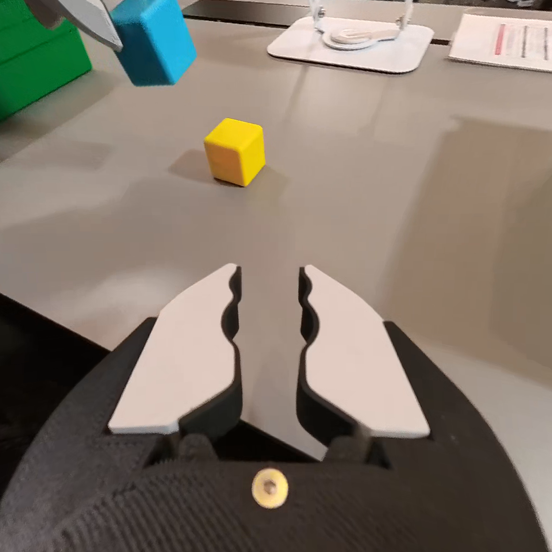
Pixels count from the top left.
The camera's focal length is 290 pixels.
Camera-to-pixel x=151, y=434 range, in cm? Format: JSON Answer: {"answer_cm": 6.1}
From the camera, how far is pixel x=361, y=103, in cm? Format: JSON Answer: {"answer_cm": 37.2}
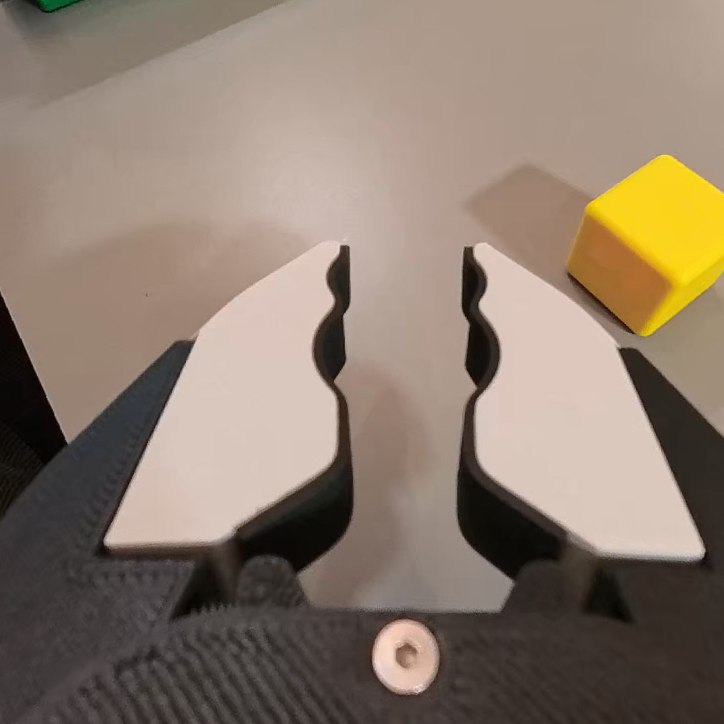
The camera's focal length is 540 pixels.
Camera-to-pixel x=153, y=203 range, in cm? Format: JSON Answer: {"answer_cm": 25.4}
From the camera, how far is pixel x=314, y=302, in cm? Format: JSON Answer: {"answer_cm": 10.6}
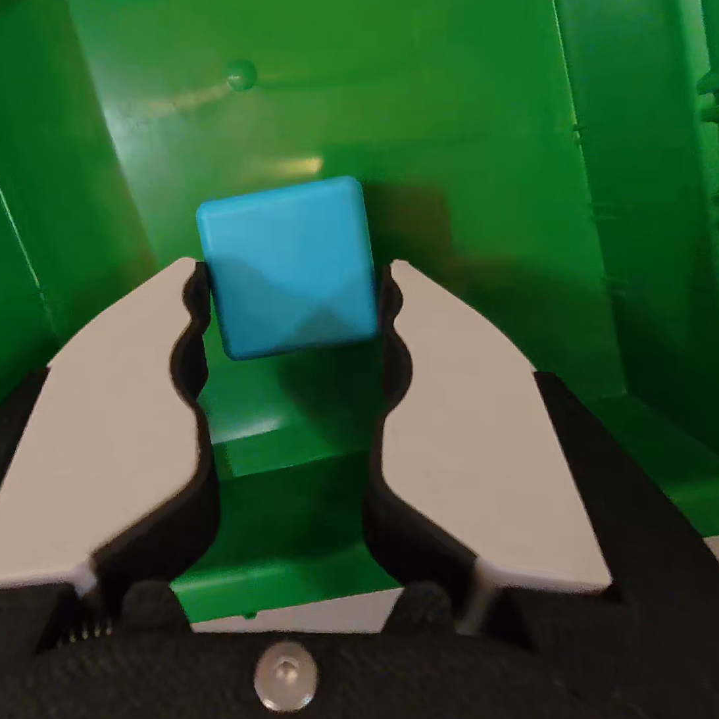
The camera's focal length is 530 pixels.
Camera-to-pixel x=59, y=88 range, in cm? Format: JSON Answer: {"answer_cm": 15.3}
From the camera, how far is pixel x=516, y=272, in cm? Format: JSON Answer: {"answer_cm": 17.4}
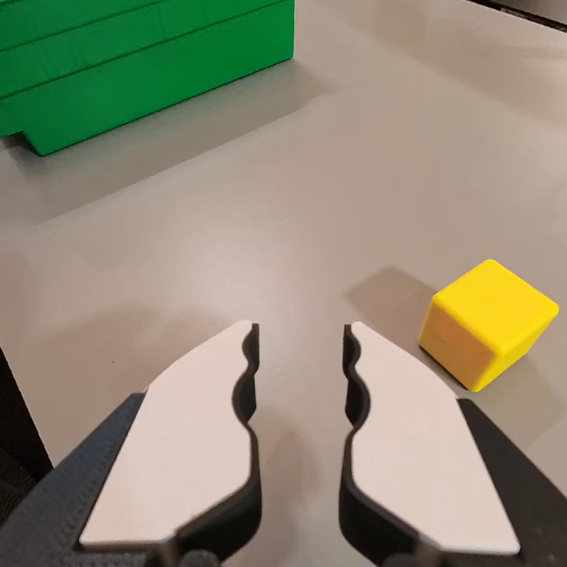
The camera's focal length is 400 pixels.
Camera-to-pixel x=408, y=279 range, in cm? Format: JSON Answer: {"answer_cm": 24.7}
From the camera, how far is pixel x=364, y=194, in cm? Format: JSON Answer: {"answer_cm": 30.5}
